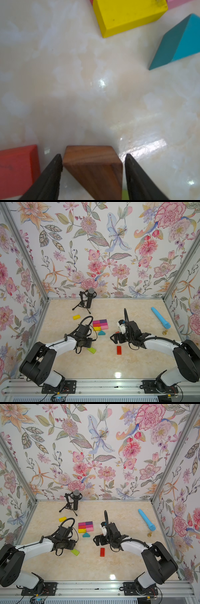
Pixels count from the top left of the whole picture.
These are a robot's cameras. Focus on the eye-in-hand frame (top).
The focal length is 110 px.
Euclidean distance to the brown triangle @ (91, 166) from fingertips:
0.017 m
